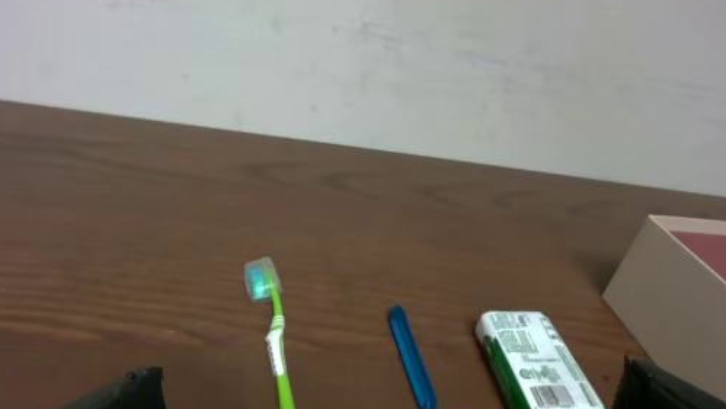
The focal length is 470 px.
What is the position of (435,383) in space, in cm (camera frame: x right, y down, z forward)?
(4.9, 11.9, 30.8)

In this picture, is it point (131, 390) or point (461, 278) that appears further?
point (461, 278)

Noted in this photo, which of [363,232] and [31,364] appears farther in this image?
[363,232]

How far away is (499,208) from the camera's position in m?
0.546

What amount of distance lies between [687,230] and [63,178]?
556 millimetres

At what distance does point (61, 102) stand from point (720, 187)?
0.925 meters

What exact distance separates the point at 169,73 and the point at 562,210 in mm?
494

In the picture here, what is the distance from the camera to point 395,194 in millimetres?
531

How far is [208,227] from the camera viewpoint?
415 mm

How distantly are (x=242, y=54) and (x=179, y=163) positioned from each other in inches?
5.77

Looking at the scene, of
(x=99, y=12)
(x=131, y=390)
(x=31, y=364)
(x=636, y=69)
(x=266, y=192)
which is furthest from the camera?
(x=636, y=69)

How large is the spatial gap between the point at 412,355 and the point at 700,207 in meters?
0.590

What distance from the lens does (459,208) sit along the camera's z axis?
1.731 ft

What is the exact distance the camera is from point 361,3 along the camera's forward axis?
530 millimetres

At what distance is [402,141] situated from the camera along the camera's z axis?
62.4 centimetres

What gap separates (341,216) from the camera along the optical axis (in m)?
0.470

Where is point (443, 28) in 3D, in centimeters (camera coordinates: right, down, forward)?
(9.3, -20.4, 55.1)

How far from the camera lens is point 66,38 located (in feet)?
1.727

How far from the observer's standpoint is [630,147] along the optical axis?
66.0cm

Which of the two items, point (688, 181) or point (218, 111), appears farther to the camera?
point (688, 181)

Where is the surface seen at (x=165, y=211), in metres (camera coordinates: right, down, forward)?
(-0.174, 0.007, 0.423)

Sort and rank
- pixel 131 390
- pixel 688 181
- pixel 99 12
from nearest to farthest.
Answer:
1. pixel 131 390
2. pixel 99 12
3. pixel 688 181

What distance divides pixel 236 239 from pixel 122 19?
0.968ft
